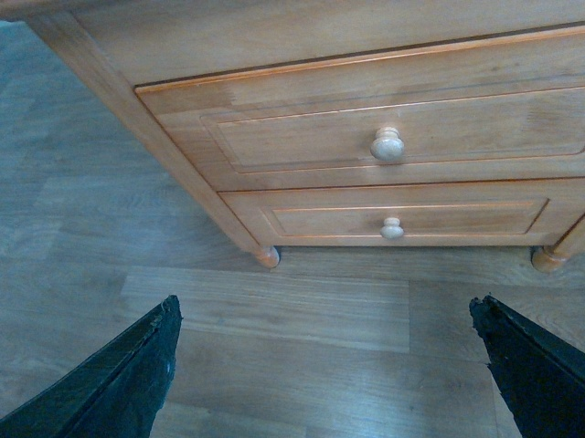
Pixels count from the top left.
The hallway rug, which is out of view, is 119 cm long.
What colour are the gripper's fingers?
The gripper's fingers are black.
The spot at 15,358 or the spot at 51,18: which one is farther away from the camera? Reply in plain English.
Looking at the spot at 15,358 and the spot at 51,18, the one further back is the spot at 15,358.
Tell me the distance from the viewpoint to the spot at 193,319. (in meters) Reply in plain English.
Looking through the camera, the spot at 193,319 is about 0.618 m away.
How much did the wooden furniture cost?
Can't tell from the photo.
Along the viewing direction, how far away is the spot at 356,343 in meters? Reply in plain English.
In this image, the depth of the spot at 356,343 is roughly 0.529 m.
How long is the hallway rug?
119 cm
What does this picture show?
It shows a wooden piece of furniture with drawers and round knobs standing on a wood-look floor, with two dark gripper fingers at the lower edges.
The spot at 435,330 and the knob at pixel 388,145: which is further from the camera? Reply in plain English.
Comparing how far the spot at 435,330 and the knob at pixel 388,145 are from the camera, the farther is the spot at 435,330.
